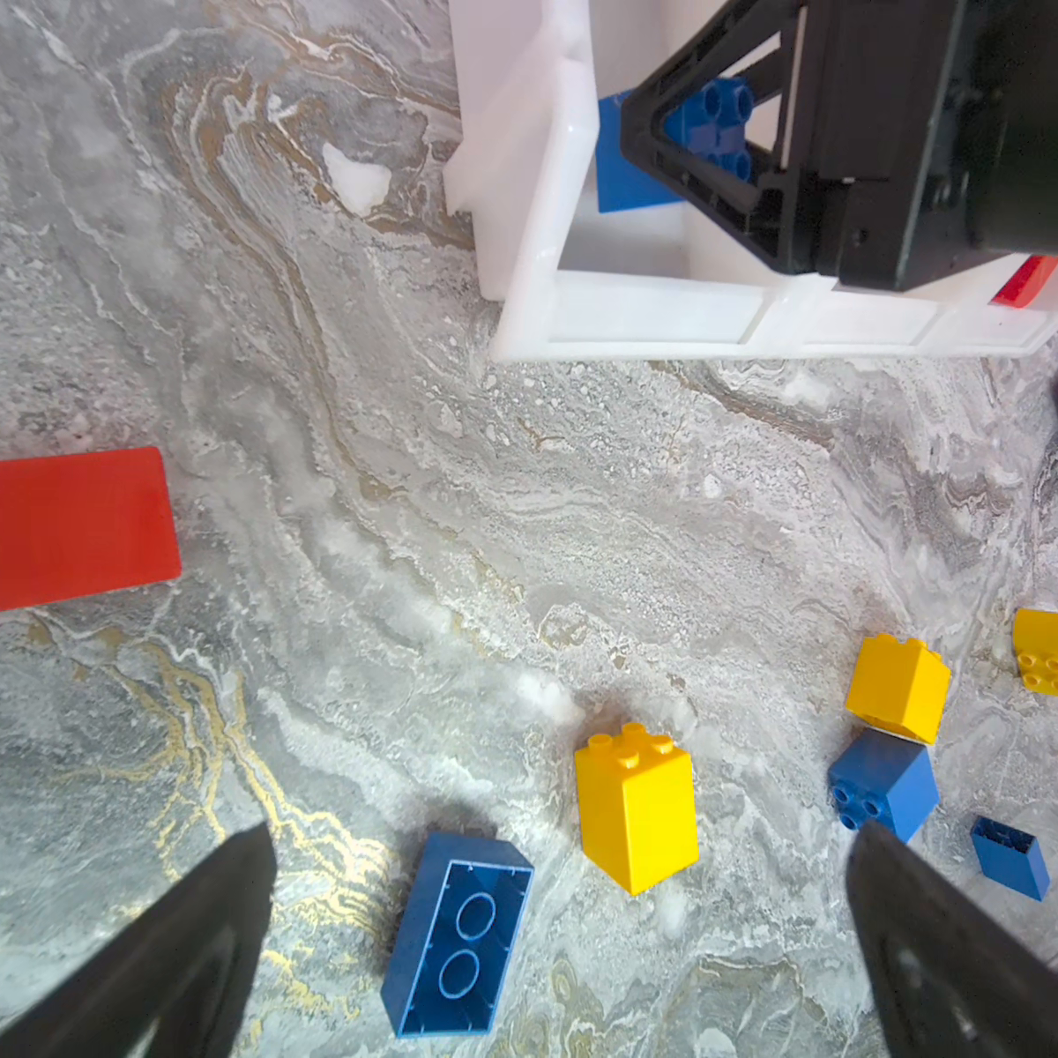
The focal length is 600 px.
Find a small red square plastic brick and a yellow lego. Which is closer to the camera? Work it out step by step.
Small red square plastic brick: pixel (64, 519), depth ~ 14.1 cm
Yellow lego: pixel (634, 769), depth ~ 21.1 cm
Depths: 14.1 < 21.1
Answer: small red square plastic brick
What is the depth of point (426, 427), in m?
0.20
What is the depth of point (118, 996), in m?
0.06
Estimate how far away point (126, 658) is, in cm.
15.9
